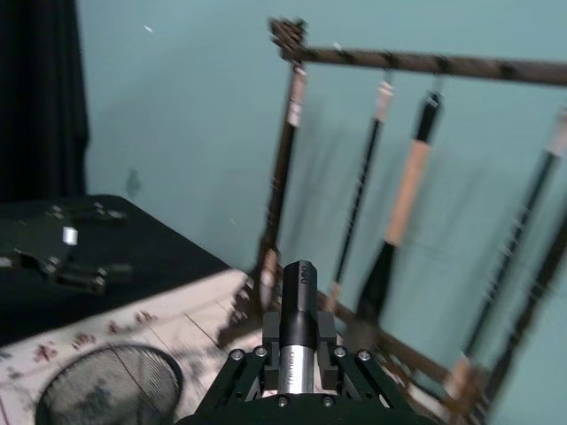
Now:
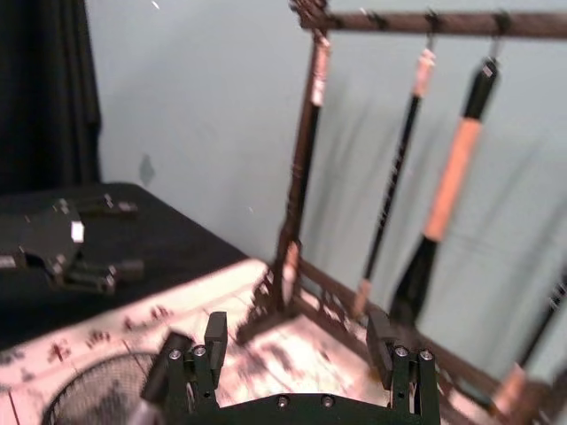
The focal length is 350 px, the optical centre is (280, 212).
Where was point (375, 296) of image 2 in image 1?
[344, 297]
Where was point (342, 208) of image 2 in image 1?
[316, 220]
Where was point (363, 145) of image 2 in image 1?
[335, 162]
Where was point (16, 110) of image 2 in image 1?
out of view
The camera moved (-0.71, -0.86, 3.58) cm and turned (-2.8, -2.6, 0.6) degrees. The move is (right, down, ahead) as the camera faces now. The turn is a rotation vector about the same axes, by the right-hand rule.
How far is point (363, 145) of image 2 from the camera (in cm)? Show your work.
Same point in image 1: (335, 162)
Lens distortion: small
With the camera's turn undone = (335, 162) rotated by (2.8, 2.6, -0.6) degrees = (351, 143)
Disparity in x = 351 - 363 = -12 px
Pixels from centre = 351 - 280 = 71 px
Depth = (focal length * move right - pixels from centre * move ahead) / disparity = (350 * (-0.71) - 71 * 3.58) / (-12) = (-248.5 - 254.18) / (-12) = -502.68 / (-12) = 41.9 cm
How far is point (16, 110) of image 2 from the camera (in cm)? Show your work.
Same point in image 1: out of view, so can't triangulate
Depth: about 80.7 cm
